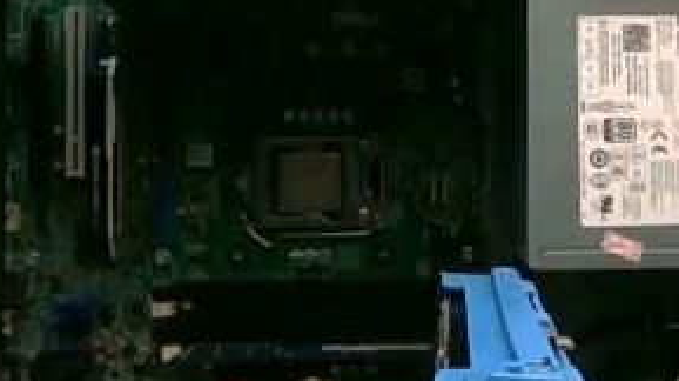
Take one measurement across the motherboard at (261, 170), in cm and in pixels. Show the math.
Actual size ≈ 24.5 cm
Edges: (5, 175), (484, 166)
Apparent size = sqrt((484 - 5)^2 + (175 - 166)^2) = 479 px
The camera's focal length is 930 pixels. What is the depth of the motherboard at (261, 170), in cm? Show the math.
Distance from the camera = focal length * actual size / apparent size = 930 * 24.5 / 479 = 47.6 cm
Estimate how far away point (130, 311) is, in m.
0.472
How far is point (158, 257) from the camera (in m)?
0.473
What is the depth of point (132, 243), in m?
0.420
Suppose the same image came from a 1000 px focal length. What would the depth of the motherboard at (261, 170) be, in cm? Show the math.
Distance from the camera = focal length * actual size / apparent size = 1000 * 24.5 / 479 = 51.1 cm
